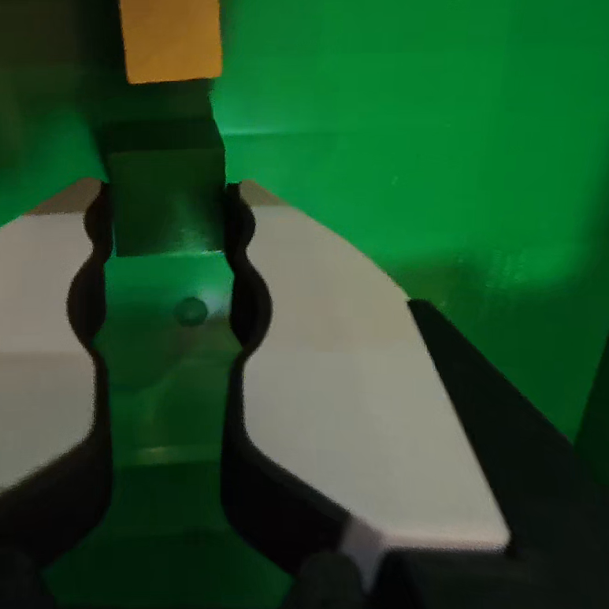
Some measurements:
In terms of distance to the camera, between the surface at (549, 376) and the surface at (599, 31) the larger belongs to the surface at (549, 376).
In terms of distance to the camera, between the surface at (470, 177) and the surface at (581, 431) the larger belongs to the surface at (581, 431).
The distance from the surface at (581, 431) to the surface at (470, 177) is 11 centimetres.
